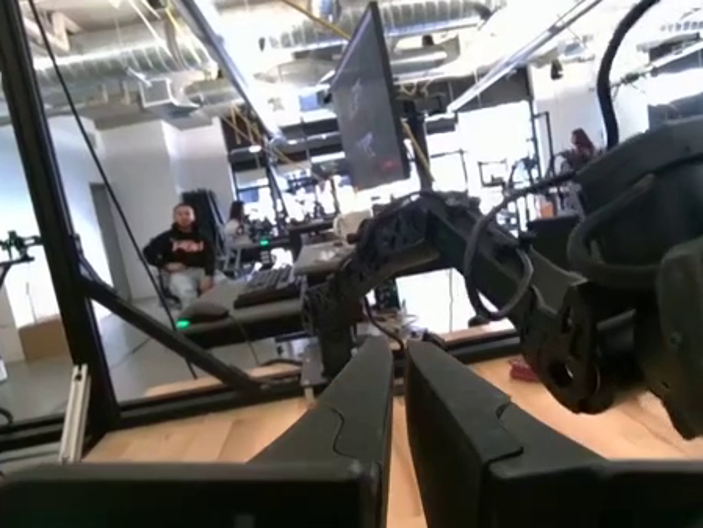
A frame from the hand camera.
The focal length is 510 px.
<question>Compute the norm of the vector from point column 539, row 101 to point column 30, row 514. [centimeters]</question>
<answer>Around 613 centimeters, point to point.</answer>
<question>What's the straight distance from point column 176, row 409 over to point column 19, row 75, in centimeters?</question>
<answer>I get 51 centimeters.</answer>
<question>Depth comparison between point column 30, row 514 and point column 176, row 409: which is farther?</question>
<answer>Farther: point column 176, row 409</answer>
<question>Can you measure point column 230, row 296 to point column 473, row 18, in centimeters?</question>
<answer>roughly 448 centimeters</answer>
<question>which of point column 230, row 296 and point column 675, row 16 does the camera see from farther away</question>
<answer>Point column 675, row 16 is further.</answer>
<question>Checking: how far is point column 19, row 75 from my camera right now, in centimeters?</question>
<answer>Looks like 68 centimeters.</answer>
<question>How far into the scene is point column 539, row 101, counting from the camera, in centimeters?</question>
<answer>That's 552 centimeters.</answer>
